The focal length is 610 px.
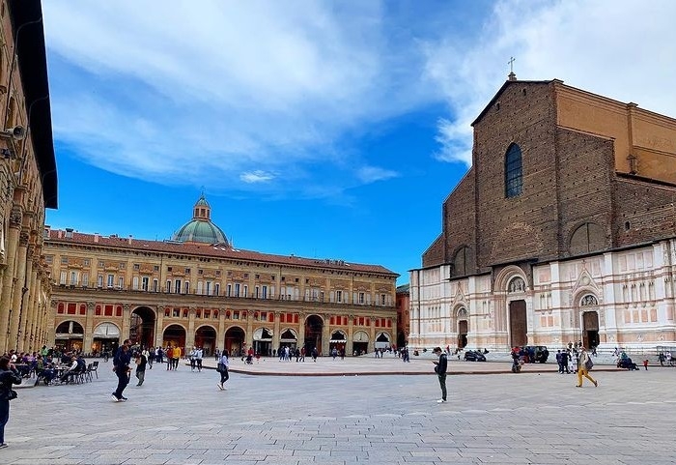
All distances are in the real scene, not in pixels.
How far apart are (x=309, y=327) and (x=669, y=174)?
44077 mm

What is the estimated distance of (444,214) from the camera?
199 feet

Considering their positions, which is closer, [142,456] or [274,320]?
[142,456]

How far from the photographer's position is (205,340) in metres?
70.2

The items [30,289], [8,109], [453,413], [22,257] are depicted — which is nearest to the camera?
[453,413]

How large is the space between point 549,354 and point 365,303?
3605cm

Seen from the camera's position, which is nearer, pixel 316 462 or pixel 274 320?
pixel 316 462

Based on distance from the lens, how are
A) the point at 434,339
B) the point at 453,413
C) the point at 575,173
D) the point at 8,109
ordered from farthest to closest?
the point at 434,339, the point at 575,173, the point at 8,109, the point at 453,413

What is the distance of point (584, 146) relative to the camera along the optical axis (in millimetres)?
46125

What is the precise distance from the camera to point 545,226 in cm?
4825

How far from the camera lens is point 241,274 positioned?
72.0 m

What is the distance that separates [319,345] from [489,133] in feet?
115

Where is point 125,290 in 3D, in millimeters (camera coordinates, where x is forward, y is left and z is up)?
(64938, 22843, -6216)

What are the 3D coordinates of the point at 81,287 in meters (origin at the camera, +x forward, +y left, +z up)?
(62.94, 26.66, -5.72)

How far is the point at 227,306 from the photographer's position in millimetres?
70125

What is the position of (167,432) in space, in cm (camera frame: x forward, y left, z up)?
(992, 279, -328)

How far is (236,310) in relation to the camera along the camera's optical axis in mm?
70750

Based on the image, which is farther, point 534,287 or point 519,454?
point 534,287

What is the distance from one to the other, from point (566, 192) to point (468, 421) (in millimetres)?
39289

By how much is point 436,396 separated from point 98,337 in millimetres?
54718

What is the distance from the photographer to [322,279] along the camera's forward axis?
77062mm

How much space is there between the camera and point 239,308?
70938 mm

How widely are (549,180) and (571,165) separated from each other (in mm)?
2166
